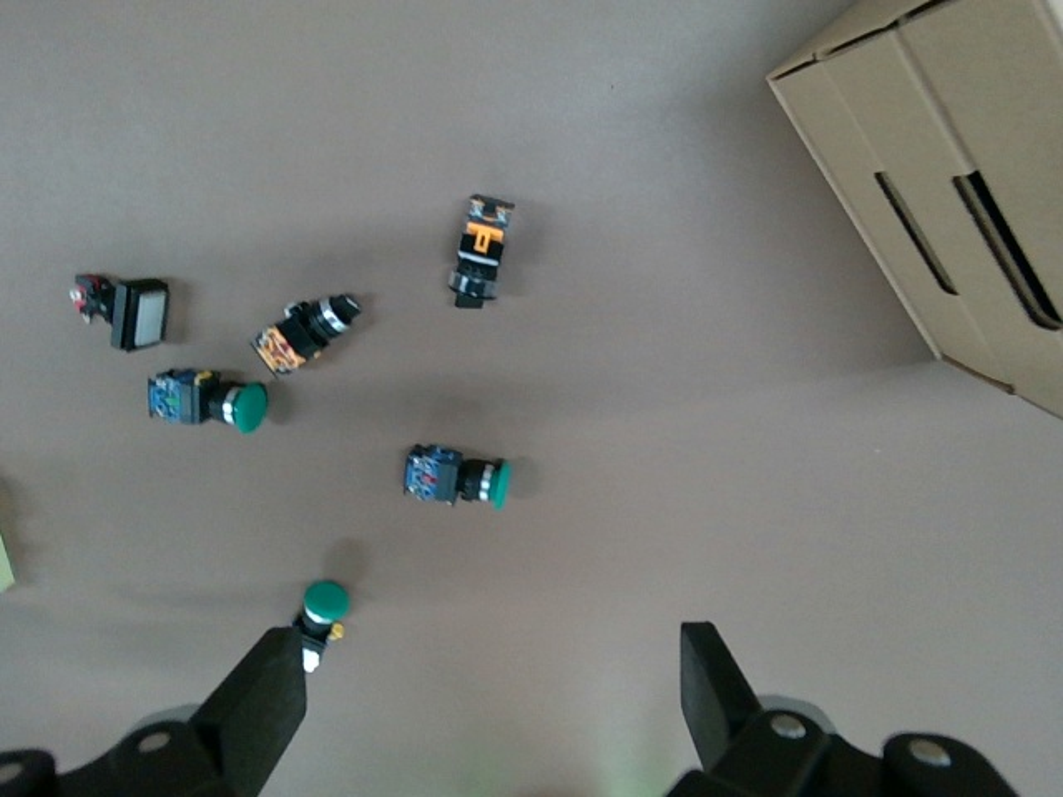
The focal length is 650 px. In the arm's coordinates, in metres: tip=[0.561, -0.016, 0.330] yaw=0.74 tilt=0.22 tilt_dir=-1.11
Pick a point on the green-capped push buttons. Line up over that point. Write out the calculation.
Green-capped push buttons: at (455, 475)
Where the gripper would land: (543, 338)
Offset right in the picture ≈ -0.066 m
Offset up in the picture ≈ -0.102 m
Picture right, in the arm's axes = (cos(yaw), sin(yaw)) = (cos(0.74), sin(0.74)) = (0.738, 0.674)
Picture up, in the arm's axes = (-sin(yaw), cos(yaw)) = (-0.674, 0.738)
Move = offset right × picture right + offset up × picture up = -0.066 × (0.738, 0.674) + (-0.102) × (-0.674, 0.738) = (0.020, -0.120) m
Target = tip + move = (0.561, -0.016) + (0.020, -0.120) = (0.581, -0.136) m
Length of the move = √(0.020² + (-0.120)²) = 0.122 m
Lined up before the move (within 0.02 m)? 0.122 ≥ 0.02, so no
